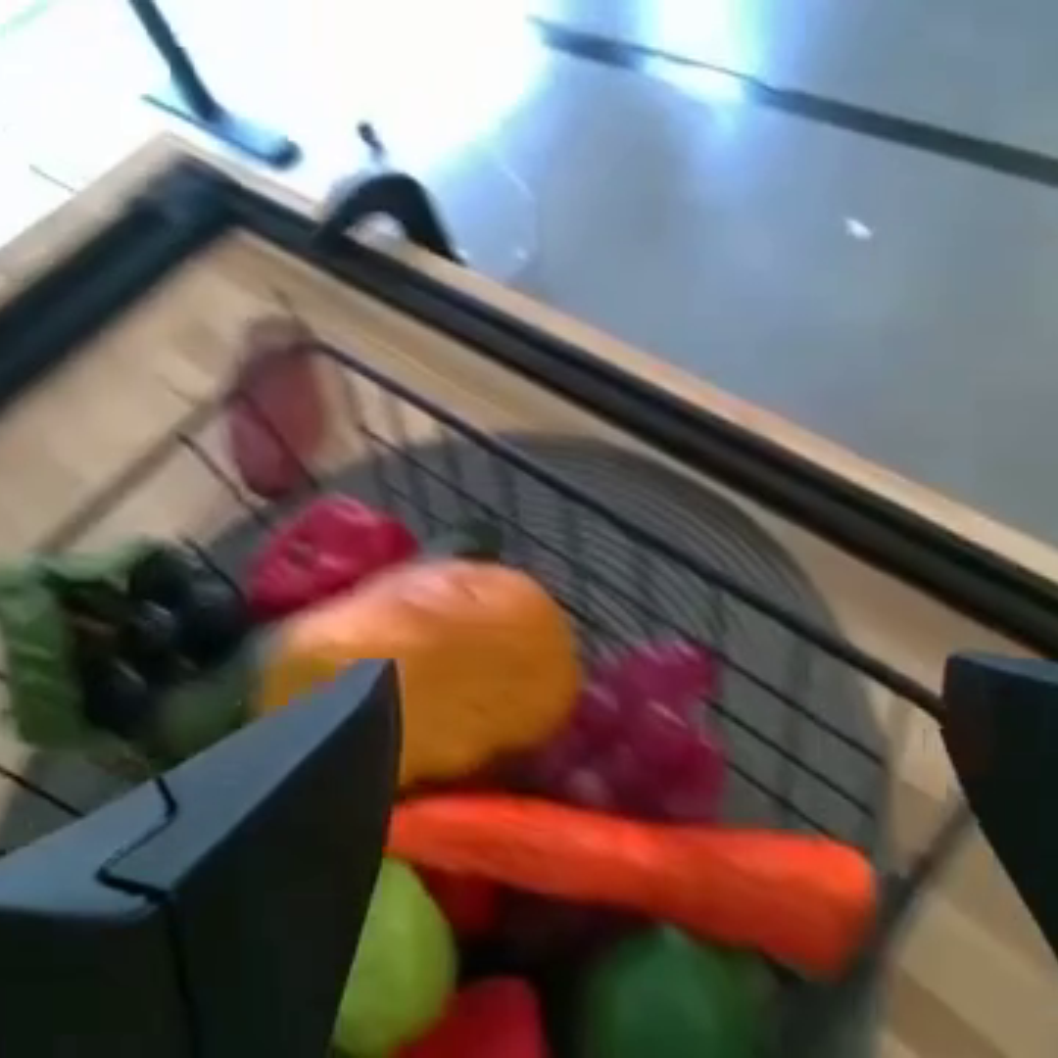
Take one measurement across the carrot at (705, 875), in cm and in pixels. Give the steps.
Physical size ≈ 12.7 cm
Endpoints: (428, 798), (872, 922)
Size in pixels = √((872 - 428)² + (922 - 798)²) = 461 px
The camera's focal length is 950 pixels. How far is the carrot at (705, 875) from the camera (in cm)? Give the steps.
Distance = focal length · physical size / size in pixels = 950 · 12.7 / 461 = 26.2 cm
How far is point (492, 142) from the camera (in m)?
2.14
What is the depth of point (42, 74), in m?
2.67
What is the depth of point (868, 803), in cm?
33.7
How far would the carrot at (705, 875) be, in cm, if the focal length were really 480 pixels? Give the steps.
Distance = focal length · physical size / size in pixels = 480 · 12.7 / 461 = 13.2 cm
